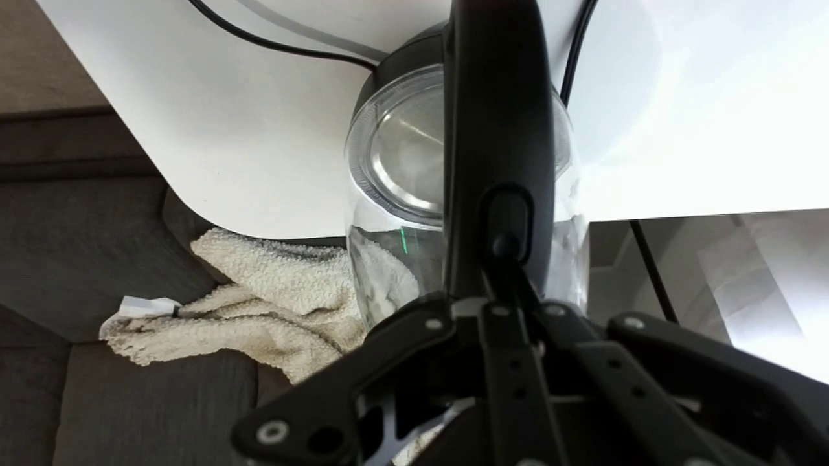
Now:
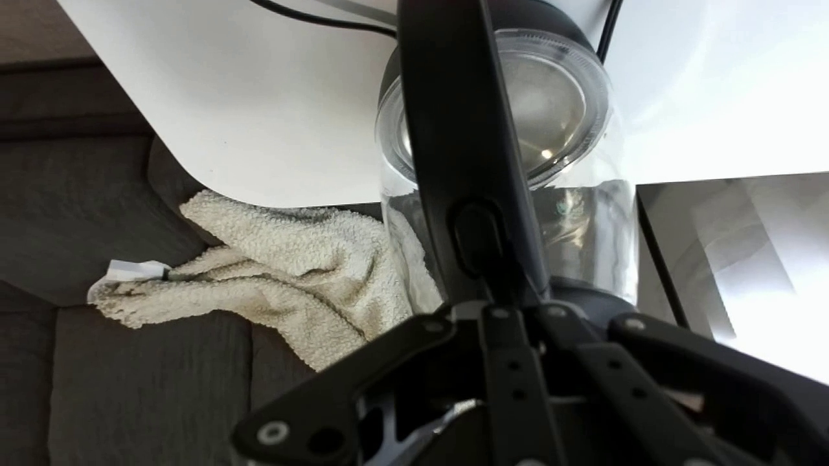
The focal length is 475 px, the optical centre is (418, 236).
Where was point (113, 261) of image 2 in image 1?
[125, 297]
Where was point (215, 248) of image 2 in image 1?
[224, 286]
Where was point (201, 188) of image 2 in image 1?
[209, 224]
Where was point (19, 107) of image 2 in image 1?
[51, 149]
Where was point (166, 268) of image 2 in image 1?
[176, 305]
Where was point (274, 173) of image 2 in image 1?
[263, 202]
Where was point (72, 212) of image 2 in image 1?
[89, 248]
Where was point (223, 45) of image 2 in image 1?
[211, 79]
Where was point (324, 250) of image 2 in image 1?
[329, 288]
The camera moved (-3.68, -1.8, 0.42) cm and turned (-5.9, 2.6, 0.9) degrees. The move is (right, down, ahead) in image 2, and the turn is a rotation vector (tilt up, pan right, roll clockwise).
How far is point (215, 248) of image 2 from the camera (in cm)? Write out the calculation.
In image 1: (224, 286)
Lens distortion: small
With the camera's turn undone = (224, 286) rotated by (5.9, -2.6, -0.9) degrees = (200, 241)
Shift in x = 200 − 215 = -15 px
Pixels from centre = 200 − 418 = -218 px
Depth = (focal length × move right − pixels from centre × move ahead) ÷ shift = (475 × (-3.68) − (-218) × 0.42) ÷ (-15) = (-1748 − (-91.56)) ÷ (-15) = -1656.44 ÷ (-15) = 110.4 cm
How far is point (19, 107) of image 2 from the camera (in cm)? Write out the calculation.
In image 1: (51, 149)
Lens distortion: small
With the camera's turn undone = (51, 149) rotated by (5.9, -2.6, -0.9) degrees = (4, 99)
Shift in x = 4 − 19 = -15 px
Pixels from centre = 4 − 418 = -414 px
Depth = (focal length × move right − pixels from centre × move ahead) ÷ shift = (475 × (-3.68) − (-414) × 0.42) ÷ (-15) = (-1748 − (-173.88)) ÷ (-15) = -1574.12 ÷ (-15) = 104.9 cm
